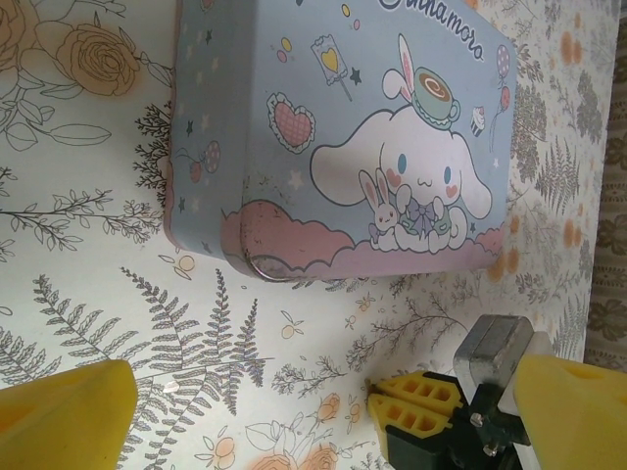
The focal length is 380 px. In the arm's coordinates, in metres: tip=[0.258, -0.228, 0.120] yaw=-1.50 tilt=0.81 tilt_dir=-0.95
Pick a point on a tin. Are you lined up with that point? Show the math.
Tin: pixel (294, 196)
Spot straight below the gripper: (167, 302)
Offset right in the image ≈ 0.014 m
Offset up in the image ≈ 0.045 m
Image right, in the arm's axes = (cos(yaw), sin(yaw)) = (cos(-1.50), sin(-1.50)) = (0.071, -0.997)
Image up, in the arm's axes = (-sin(yaw), cos(yaw)) = (0.997, 0.071)
Move = offset right × image right + offset up × image up = 0.014 × (0.071, -0.997) + 0.045 × (0.997, 0.071) = (0.046, -0.011) m
Goal = tip + move = (0.258, -0.228) + (0.046, -0.011) = (0.304, -0.239) m
Length of the move = √(0.046² + (-0.011)²) = 0.047 m
Lined up (within 0.02 m)? 0.047 ≥ 0.02, so no
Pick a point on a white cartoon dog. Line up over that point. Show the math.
White cartoon dog: pixel (411, 177)
Spot straight below the gripper: (167, 302)
Offset right in the image ≈ 0.077 m
Offset up in the image ≈ 0.054 m
Image right, in the arm's axes = (cos(yaw), sin(yaw)) = (cos(-1.50), sin(-1.50)) = (0.071, -0.997)
Image up, in the arm's axes = (-sin(yaw), cos(yaw)) = (0.997, 0.071)
Move = offset right × image right + offset up × image up = 0.077 × (0.071, -0.997) + 0.054 × (0.997, 0.071) = (0.059, -0.073) m
Goal = tip + move = (0.258, -0.228) + (0.059, -0.073) = (0.317, -0.301) m
Length of the move = √(0.059² + (-0.073)²) = 0.094 m
Lined up before the move (within 0.02 m)? 0.094 ≥ 0.02, so no
